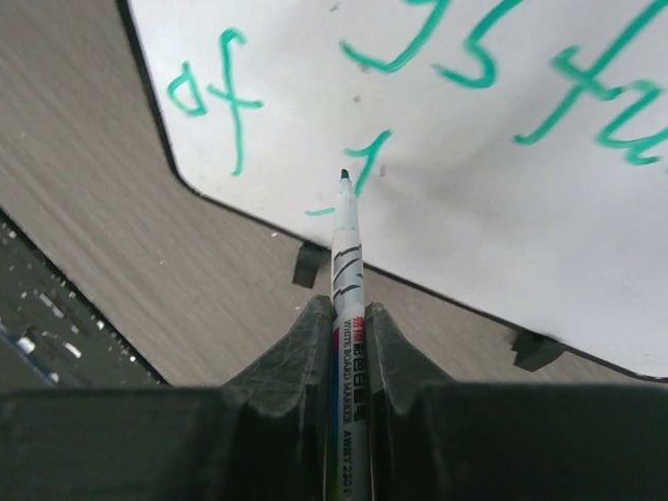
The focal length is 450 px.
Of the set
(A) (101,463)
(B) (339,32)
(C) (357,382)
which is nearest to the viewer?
(A) (101,463)

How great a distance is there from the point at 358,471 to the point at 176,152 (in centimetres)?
18.6

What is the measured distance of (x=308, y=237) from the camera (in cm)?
25.2

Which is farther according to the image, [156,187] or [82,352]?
[82,352]

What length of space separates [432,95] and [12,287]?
31.2cm

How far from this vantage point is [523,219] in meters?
0.17

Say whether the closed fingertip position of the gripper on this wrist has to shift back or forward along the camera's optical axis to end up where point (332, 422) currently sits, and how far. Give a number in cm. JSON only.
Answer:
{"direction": "back", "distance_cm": 4.3}

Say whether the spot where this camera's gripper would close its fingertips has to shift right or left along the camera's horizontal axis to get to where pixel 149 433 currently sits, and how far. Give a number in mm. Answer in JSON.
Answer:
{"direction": "left", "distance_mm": 19}

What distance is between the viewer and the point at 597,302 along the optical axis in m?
0.20

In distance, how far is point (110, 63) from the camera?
276 millimetres

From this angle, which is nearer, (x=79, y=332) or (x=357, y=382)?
(x=357, y=382)

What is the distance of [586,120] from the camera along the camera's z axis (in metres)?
0.13

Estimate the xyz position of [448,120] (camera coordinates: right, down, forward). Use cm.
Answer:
(3.8, -4.3, 14.8)

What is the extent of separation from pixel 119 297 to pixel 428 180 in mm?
230

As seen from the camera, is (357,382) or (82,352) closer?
(357,382)

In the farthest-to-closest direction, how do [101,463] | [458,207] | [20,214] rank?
[20,214] → [458,207] → [101,463]

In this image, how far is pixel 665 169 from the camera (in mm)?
130

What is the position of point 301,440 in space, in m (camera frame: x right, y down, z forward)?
(-0.004, 0.027, 0.063)

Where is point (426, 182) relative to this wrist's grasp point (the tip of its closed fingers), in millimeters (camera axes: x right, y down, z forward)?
(31, -47, 28)

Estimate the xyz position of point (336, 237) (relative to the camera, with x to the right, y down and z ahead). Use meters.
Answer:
(0.001, -0.004, 0.150)

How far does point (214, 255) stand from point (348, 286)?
0.579 feet

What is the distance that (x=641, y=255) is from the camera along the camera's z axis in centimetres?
16.4

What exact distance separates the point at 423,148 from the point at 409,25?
4.7 centimetres

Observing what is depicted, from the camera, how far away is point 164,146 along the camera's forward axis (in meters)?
0.23

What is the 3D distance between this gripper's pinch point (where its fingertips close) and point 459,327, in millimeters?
153

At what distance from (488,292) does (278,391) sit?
0.579 feet

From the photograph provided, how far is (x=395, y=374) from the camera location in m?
0.09
